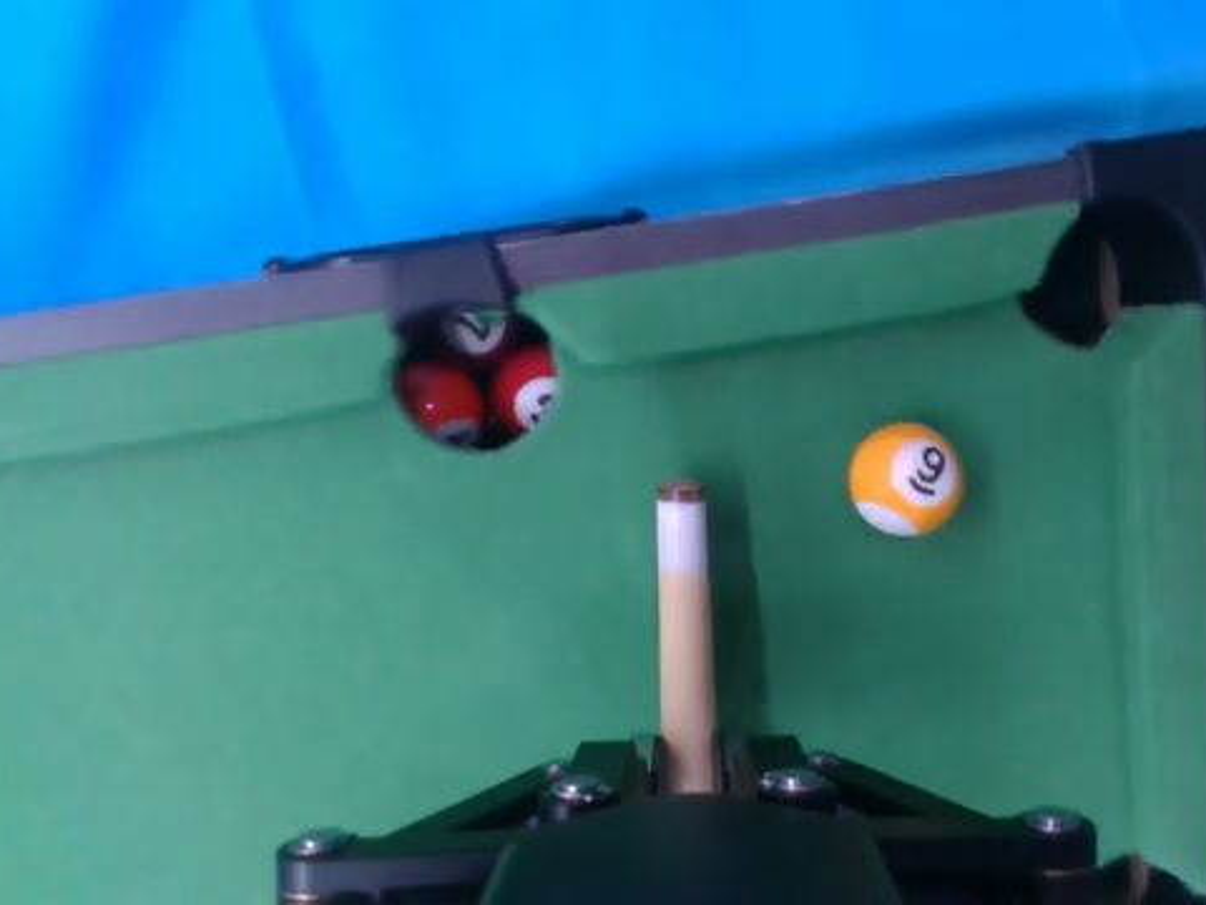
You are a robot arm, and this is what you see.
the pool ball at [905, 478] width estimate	25 millimeters
